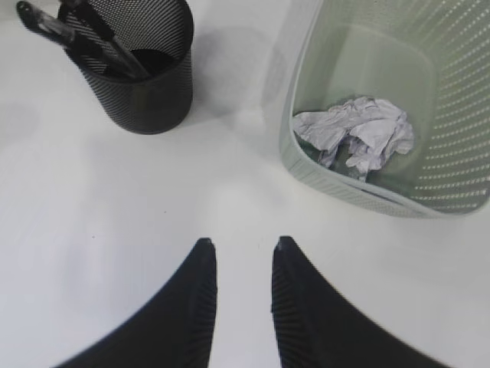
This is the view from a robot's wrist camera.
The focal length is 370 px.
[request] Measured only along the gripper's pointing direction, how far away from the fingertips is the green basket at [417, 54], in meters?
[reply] 0.281 m from the fingertips.
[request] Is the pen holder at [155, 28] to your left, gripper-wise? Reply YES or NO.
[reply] YES
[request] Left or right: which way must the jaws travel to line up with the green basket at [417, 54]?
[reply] It's right for the green basket at [417, 54].
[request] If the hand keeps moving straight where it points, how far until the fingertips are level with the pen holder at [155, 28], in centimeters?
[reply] Still 21.6 cm.
